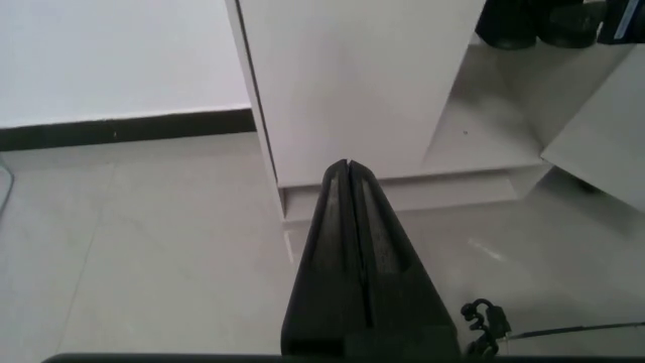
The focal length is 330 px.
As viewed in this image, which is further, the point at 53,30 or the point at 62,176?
the point at 62,176

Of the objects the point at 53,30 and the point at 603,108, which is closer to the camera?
the point at 603,108

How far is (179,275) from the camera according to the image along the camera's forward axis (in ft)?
1.751

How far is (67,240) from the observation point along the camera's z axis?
0.567m

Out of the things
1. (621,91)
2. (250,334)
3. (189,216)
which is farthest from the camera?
(189,216)

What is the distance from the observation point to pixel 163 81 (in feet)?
1.914

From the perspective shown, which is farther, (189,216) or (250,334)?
(189,216)

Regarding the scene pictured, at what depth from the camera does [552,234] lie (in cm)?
57.0

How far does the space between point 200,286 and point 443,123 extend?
0.469 m

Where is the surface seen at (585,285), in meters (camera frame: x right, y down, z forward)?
(0.428, 0.159, 0.522)

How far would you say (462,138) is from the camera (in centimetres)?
51.5

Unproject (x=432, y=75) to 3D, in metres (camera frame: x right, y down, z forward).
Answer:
(0.121, -0.117, 0.347)

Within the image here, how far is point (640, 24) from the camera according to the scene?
0.237m

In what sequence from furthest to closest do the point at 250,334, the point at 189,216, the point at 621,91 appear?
the point at 189,216 → the point at 250,334 → the point at 621,91

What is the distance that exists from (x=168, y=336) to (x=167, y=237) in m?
0.162

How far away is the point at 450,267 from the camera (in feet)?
1.770

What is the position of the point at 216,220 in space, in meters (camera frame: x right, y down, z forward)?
(-0.180, 0.060, 0.586)

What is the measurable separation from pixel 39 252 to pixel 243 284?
0.354 m

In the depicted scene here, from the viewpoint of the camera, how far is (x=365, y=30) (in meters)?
0.299

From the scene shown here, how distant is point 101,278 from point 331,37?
1.685ft

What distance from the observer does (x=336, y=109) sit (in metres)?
0.373

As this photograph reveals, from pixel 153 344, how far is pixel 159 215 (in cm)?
21.5

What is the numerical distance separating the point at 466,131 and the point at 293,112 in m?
0.303
